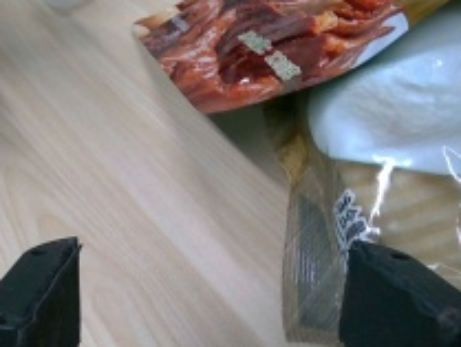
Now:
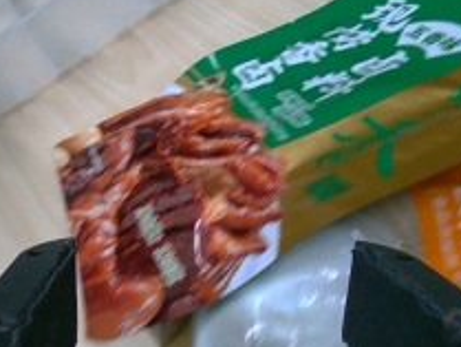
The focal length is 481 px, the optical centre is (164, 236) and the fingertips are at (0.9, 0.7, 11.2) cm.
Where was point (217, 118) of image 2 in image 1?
out of view
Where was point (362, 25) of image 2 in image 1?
out of view
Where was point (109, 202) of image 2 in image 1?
[202, 44]
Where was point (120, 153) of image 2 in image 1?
[209, 9]
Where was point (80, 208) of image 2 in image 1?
[170, 56]
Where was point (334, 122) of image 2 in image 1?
out of view
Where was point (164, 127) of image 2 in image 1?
out of view
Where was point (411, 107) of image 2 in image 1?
out of view
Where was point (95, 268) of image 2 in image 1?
[200, 85]
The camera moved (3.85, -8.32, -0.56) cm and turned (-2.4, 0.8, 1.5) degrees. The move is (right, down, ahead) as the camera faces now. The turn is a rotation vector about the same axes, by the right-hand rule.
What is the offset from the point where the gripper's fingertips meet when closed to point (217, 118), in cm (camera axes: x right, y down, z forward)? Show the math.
Same point in image 1: out of view, so can't triangulate
Depth by eye ≈ 23.8 cm
Right of the camera = (x − centre x) × depth / focal length = (217 − 164) × 23.8 / 481 = 2.6 cm
Down from the camera = (y − centre y) × depth / focal length = (118 − 236) × 23.8 / 481 = -5.8 cm
Offset = (right, down, depth) − fingertips = (2.6, -5.8, 23.8) − (0.9, 0.7, 11.2) = (1.7, -6.5, 12.6) cm
Would the fingertips close on that exact spot? no
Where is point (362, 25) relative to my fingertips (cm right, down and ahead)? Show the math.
Same point in image 1: out of view, so can't triangulate
Depth by eye ≈ 25.4 cm
Right of the camera = (x − centre x) × depth / focal length = (362 − 164) × 25.4 / 481 = 10.5 cm
Down from the camera = (y − centre y) × depth / focal length = (25 − 236) × 25.4 / 481 = -11.1 cm
Offset = (right, down, depth) − fingertips = (10.5, -11.1, 25.4) − (0.9, 0.7, 11.2) = (9.6, -11.8, 14.2) cm
Would the fingertips close on that exact spot? no
